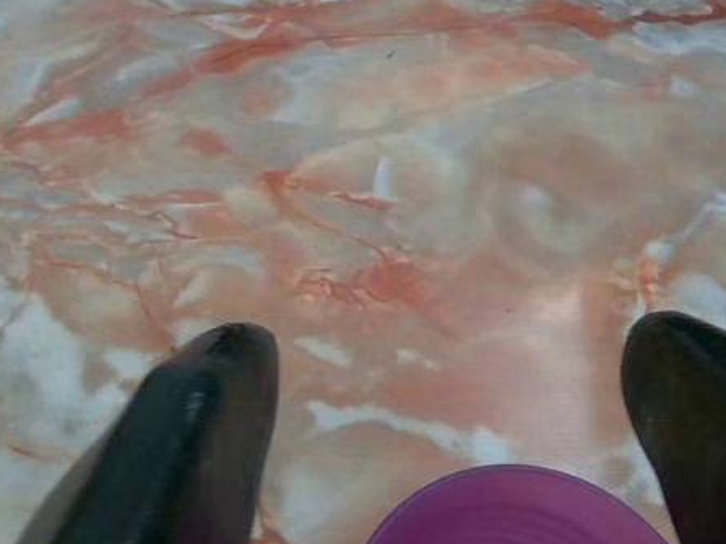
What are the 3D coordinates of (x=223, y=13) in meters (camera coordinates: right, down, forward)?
(-0.087, -0.163, 0.435)

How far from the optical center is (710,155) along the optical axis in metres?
0.357

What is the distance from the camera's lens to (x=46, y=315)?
274mm

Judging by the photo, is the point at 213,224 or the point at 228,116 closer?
the point at 213,224

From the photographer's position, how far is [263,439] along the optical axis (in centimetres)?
9.7

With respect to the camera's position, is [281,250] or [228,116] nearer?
[281,250]

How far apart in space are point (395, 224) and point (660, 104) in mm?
192

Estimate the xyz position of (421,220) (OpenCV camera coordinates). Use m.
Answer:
(0.028, -0.024, 0.316)

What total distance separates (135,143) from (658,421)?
311mm

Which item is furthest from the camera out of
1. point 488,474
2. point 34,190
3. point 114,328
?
point 34,190

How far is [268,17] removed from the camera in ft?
1.423

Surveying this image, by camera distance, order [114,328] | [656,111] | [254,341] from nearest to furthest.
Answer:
[254,341]
[114,328]
[656,111]

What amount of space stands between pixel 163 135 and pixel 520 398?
22.4 centimetres

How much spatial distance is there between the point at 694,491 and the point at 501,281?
0.214 meters

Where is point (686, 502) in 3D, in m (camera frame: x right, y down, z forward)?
(0.042, 0.030, 0.084)

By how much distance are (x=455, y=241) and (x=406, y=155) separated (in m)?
0.065

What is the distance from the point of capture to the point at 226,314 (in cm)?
27.6

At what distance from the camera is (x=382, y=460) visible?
23.5 cm

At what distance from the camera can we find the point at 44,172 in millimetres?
330

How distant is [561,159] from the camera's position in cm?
35.0

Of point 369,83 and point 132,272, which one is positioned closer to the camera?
point 132,272

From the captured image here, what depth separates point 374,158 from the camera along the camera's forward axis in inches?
13.60

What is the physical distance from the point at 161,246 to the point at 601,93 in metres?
0.266
